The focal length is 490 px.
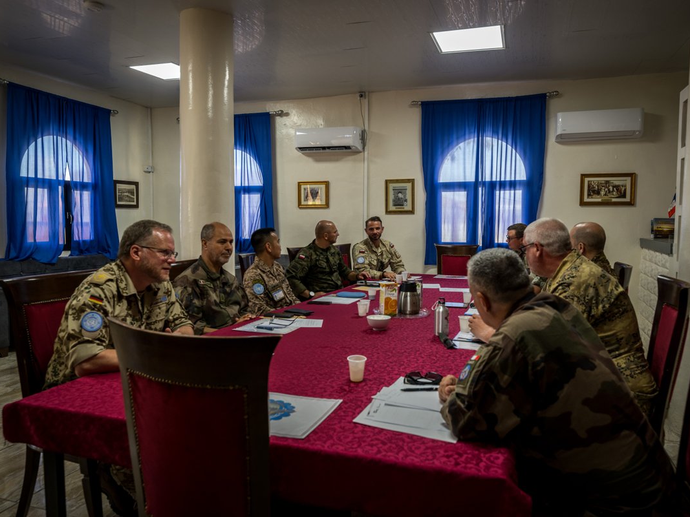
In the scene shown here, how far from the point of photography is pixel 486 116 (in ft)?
20.0

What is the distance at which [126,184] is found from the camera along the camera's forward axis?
7.22 meters

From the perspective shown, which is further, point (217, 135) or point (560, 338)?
point (217, 135)

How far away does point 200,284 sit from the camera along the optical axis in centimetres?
290

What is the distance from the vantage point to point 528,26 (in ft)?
14.1

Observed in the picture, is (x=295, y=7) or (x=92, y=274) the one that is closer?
(x=92, y=274)

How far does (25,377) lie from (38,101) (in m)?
5.25

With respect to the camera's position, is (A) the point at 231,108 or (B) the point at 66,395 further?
(A) the point at 231,108

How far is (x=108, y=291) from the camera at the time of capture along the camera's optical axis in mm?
1903

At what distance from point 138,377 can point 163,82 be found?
5962 millimetres

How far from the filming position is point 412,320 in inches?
101

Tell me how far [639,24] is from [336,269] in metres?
3.44

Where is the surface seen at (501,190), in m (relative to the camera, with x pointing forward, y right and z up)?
(6.12, 1.97, 0.86)

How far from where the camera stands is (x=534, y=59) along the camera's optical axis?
5144mm

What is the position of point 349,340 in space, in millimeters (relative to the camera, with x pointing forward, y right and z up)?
(2125, 20, -354)

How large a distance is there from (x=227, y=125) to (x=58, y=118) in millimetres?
3209

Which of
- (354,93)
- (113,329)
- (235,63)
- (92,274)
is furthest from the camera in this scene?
(354,93)

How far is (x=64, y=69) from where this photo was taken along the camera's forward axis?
18.8 ft

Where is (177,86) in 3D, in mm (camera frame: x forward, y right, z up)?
(6338, -2143, 2208)

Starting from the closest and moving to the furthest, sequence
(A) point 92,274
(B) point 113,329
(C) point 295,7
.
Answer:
(B) point 113,329, (A) point 92,274, (C) point 295,7

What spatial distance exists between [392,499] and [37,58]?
6.13 meters

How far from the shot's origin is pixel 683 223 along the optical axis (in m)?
2.96

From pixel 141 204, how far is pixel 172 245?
5915 millimetres
